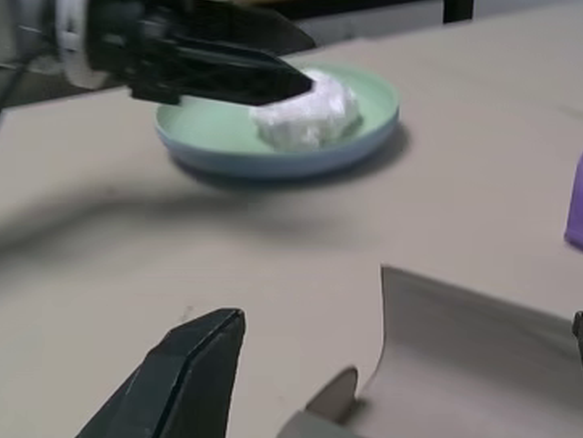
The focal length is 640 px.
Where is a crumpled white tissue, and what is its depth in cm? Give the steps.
Position in the image: (306, 111)
Edge pixels: (266, 142), (348, 88)
Size in pixels = sqrt((348 - 266)^2 + (142 - 88)^2) = 98 px
Real size: about 7.6 cm
Depth = focal length * real size / size in pixels = 640 * 7.6 / 98 = 49.6 cm
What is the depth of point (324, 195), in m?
0.428
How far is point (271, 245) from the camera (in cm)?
37.4
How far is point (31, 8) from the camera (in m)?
0.312
